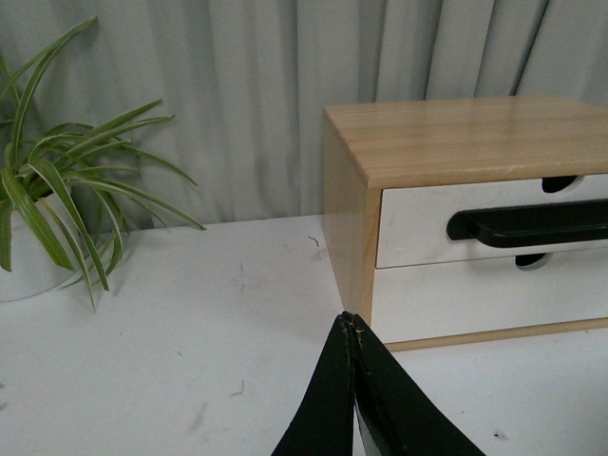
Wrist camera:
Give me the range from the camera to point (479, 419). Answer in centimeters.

34.0 centimetres

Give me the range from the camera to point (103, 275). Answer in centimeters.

46.7 centimetres

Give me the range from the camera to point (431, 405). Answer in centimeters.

6.8 centimetres

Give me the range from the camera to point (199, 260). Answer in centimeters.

57.5 centimetres

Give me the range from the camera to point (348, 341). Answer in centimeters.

8.5 centimetres

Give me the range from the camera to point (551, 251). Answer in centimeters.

35.2 centimetres

